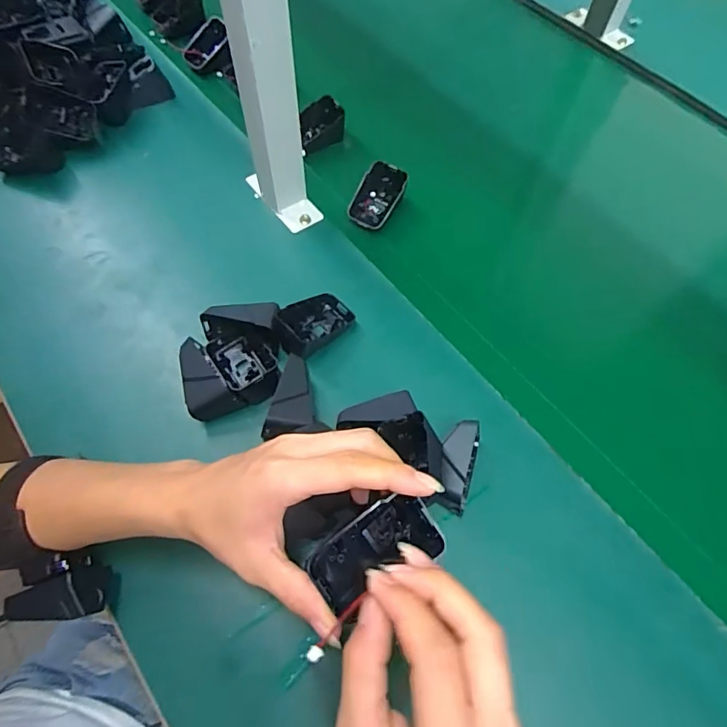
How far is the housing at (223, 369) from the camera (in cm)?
43.4
